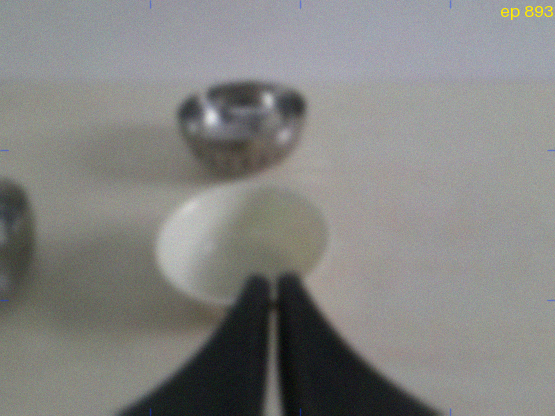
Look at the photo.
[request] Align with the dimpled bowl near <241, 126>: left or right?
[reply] It's left for the dimpled bowl near <241, 126>.
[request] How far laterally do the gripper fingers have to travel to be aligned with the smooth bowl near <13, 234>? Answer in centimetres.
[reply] About 18.8 cm left.
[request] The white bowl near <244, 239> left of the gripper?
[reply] yes
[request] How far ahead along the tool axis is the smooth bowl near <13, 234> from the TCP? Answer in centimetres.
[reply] Something like 18.4 cm.
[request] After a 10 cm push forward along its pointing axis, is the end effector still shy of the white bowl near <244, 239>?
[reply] yes
